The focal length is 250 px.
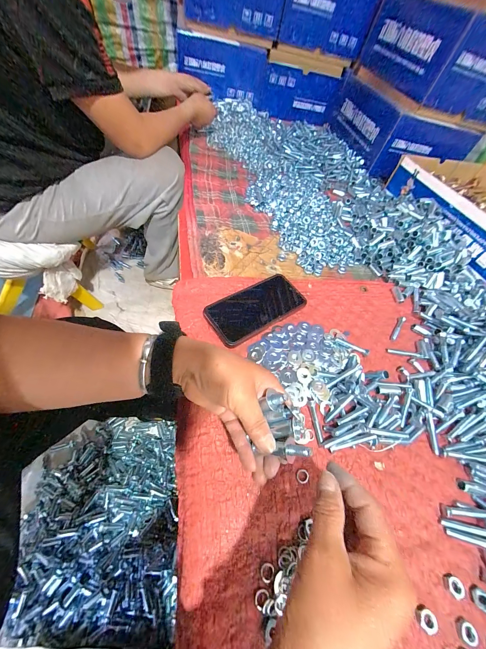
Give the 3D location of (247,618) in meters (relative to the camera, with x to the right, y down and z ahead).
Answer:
(0.004, 0.269, 0.228)

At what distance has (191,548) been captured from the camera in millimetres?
252

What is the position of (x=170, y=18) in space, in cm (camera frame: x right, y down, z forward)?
(-33.9, -142.0, 116.2)

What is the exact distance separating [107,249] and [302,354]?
0.97 meters

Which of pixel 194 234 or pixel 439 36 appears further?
pixel 439 36

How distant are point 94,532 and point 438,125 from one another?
1381 millimetres

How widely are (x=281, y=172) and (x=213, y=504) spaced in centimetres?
81.5

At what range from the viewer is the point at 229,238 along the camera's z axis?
1.632ft

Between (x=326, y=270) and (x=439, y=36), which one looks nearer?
(x=326, y=270)

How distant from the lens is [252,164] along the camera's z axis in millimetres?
732

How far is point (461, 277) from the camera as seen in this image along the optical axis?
0.51 m

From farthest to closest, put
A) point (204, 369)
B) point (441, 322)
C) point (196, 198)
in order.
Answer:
point (196, 198), point (441, 322), point (204, 369)

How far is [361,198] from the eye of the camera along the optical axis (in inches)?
28.02

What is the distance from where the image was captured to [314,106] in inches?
39.99

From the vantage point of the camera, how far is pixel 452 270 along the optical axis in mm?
509

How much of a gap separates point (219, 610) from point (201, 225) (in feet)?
1.78

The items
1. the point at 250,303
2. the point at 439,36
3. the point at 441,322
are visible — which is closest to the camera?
the point at 250,303

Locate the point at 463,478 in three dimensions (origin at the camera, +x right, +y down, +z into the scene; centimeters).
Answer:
(28.6, 20.0, 32.4)

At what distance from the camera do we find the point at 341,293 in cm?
47.3

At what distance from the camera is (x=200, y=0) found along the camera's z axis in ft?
2.67

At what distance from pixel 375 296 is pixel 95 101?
0.63 metres

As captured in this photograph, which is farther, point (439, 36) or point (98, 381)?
point (439, 36)

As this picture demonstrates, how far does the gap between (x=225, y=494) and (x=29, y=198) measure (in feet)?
2.25
